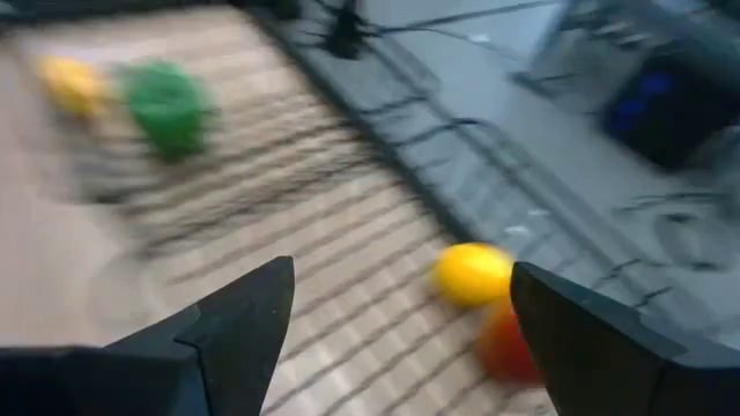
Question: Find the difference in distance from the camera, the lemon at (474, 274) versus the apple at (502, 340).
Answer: 4.0 cm.

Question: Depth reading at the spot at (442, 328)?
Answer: 32.3 cm.

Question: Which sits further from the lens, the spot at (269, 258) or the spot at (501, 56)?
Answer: The spot at (501, 56).

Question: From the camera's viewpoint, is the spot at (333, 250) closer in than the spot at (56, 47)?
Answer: Yep.

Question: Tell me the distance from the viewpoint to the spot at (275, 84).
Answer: 48.2 cm.

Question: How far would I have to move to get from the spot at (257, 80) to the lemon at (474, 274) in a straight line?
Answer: 36.4 cm.

